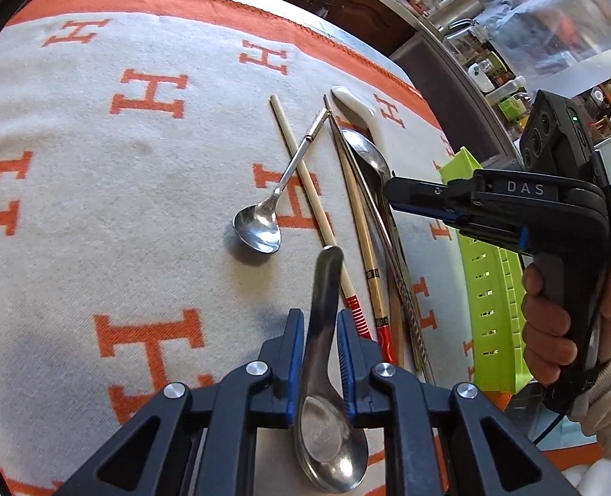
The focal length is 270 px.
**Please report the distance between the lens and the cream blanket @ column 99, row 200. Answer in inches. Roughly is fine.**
4

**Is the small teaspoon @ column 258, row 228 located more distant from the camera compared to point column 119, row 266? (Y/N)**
Y.

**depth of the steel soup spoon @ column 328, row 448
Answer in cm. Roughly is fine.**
10

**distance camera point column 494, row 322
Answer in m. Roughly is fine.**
0.21

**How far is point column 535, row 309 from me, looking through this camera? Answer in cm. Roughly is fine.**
12

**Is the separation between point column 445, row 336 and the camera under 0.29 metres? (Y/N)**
Y.

